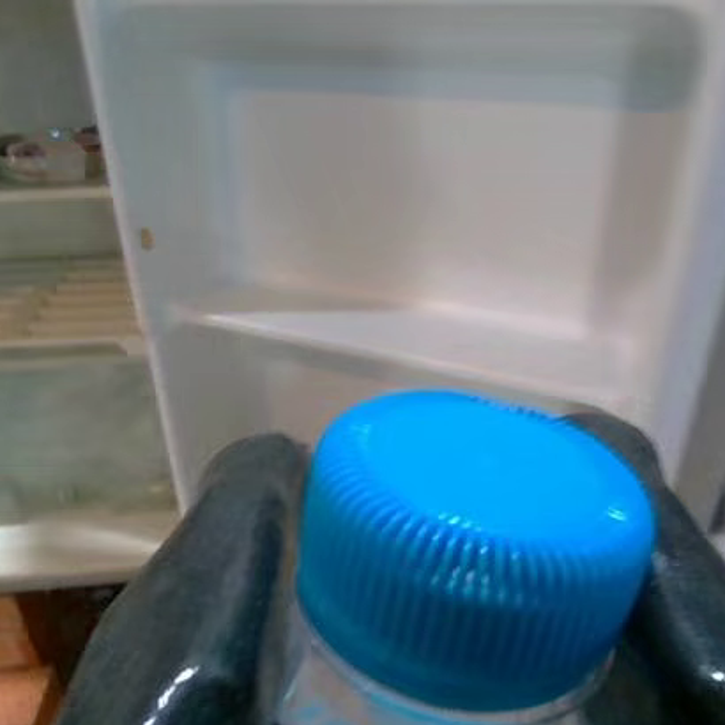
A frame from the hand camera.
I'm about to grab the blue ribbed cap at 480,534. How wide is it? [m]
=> 0.030 m wide.
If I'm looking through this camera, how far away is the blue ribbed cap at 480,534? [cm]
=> The depth is 5.8 cm.
